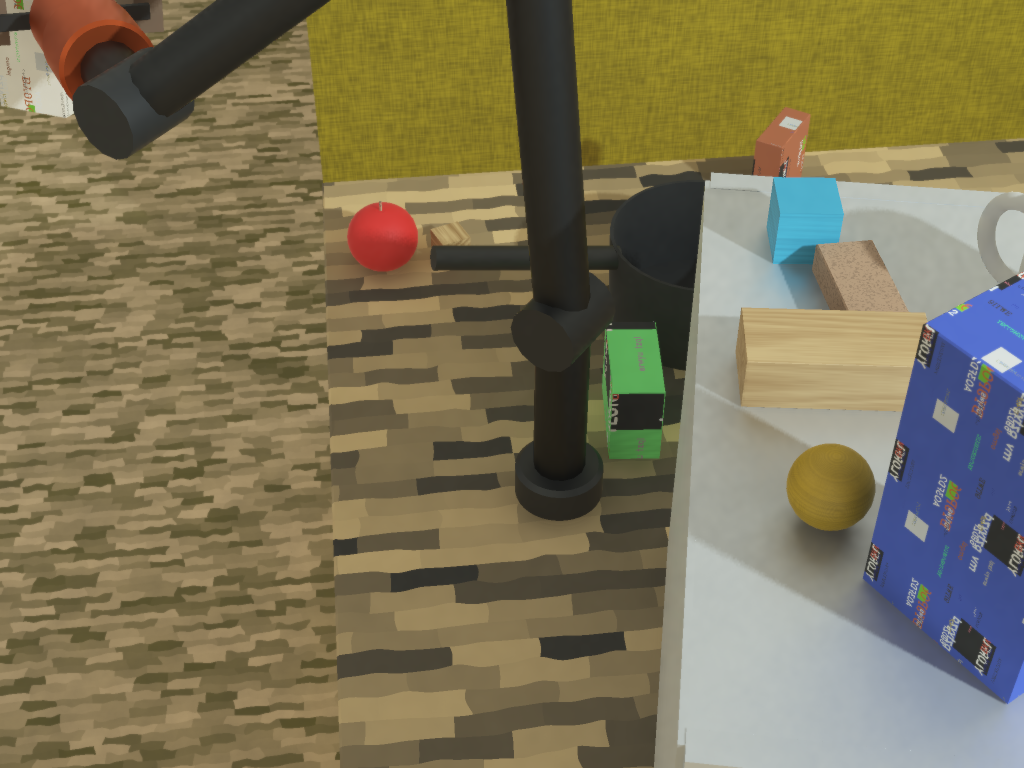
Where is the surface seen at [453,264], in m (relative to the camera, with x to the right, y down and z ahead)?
(-0.051, -0.103, 1.301)

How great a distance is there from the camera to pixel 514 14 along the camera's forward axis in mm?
960

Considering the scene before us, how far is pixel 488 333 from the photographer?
4.617 feet

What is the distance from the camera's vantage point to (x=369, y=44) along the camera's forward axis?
1.808m

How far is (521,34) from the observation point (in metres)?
0.966

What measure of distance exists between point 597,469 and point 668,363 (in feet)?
0.600

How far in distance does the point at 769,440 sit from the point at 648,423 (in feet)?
1.519

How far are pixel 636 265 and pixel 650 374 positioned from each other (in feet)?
0.788

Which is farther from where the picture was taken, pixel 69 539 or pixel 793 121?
pixel 69 539

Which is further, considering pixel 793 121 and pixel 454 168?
pixel 454 168

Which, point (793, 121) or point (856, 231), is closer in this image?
point (856, 231)

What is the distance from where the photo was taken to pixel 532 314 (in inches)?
43.32

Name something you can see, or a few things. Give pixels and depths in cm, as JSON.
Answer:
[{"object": "ball", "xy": [830, 487], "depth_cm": 71.7}, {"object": "box", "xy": [855, 278], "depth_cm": 86.2}]

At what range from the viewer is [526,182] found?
1.043 m

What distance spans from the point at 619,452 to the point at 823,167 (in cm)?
50.4

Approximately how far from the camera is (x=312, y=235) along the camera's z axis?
254.9cm

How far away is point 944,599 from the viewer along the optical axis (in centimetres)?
67.5

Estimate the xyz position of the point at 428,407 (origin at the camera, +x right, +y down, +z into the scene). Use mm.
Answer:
(-74, 21, 1332)
